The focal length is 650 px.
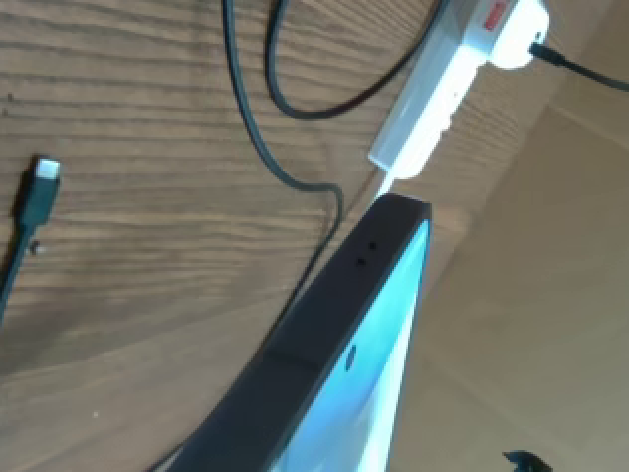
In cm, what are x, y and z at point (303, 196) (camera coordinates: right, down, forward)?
(-0.7, -2.6, 44.1)

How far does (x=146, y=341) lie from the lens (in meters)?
0.385

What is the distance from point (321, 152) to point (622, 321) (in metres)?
0.568

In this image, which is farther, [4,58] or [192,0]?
[192,0]

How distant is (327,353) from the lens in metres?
0.072

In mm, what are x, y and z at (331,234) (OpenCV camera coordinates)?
(13, -1, 505)

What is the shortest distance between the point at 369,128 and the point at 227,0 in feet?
0.701

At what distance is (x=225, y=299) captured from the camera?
43.5cm

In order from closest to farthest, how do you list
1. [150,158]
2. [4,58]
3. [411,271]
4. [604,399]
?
1. [411,271]
2. [4,58]
3. [150,158]
4. [604,399]

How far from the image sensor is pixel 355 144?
45.9 centimetres

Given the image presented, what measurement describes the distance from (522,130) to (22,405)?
0.677 m

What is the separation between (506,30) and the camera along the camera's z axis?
1.359 ft

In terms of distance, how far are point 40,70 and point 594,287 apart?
760mm

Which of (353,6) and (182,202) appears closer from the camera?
(182,202)

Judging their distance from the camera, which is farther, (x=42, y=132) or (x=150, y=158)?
(x=150, y=158)

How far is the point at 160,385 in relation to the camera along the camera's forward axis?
43.0cm

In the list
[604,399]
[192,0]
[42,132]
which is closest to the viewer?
[42,132]

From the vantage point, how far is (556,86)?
2.724 feet

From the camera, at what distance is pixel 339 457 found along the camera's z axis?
0.286ft

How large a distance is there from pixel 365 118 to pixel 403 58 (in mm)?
46

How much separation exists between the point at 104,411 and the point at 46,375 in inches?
2.89

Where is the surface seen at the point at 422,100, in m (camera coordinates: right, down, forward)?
(0.076, -0.094, 0.456)

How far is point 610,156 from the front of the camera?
2.676 feet
